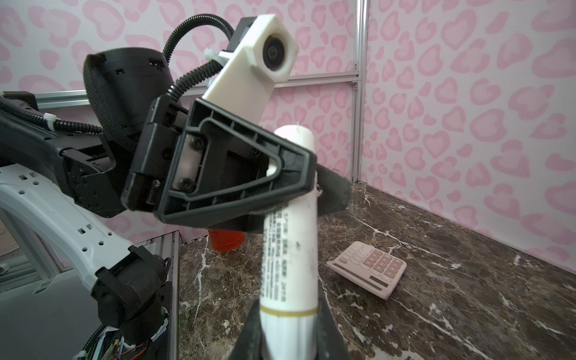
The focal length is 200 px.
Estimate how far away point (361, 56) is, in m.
0.73
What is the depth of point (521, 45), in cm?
41.5
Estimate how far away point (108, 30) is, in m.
0.46
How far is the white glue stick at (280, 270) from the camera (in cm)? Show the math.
Real span ≈ 2.3 cm
Endpoints: (261, 270), (317, 270)
Span in pixels = 317 - 261 = 56 px
Distance = focal length × real span / span in pixels = 200 × 2.3 / 56 = 8.2 cm
